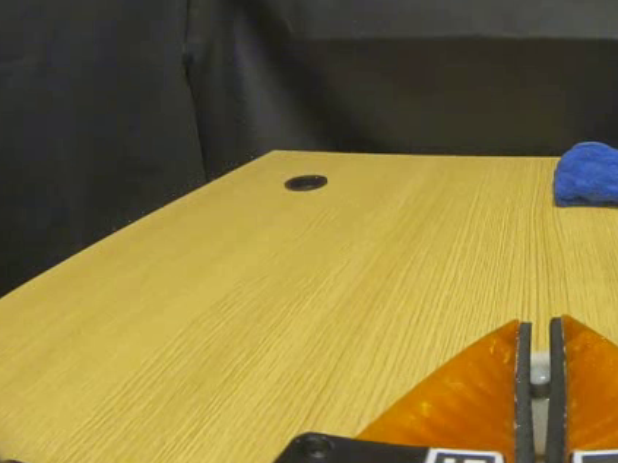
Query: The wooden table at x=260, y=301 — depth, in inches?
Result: Maybe 13.6 inches.
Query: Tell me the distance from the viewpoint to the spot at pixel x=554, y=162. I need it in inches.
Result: Maybe 21.2 inches.
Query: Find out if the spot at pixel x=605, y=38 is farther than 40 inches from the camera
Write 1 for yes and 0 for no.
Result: 0
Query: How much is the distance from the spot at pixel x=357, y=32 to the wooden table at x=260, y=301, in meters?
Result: I get 0.510 meters.
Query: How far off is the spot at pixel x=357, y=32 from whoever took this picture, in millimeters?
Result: Estimated at 655 millimeters.
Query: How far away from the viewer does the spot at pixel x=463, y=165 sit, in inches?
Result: I'd say 23.3 inches.
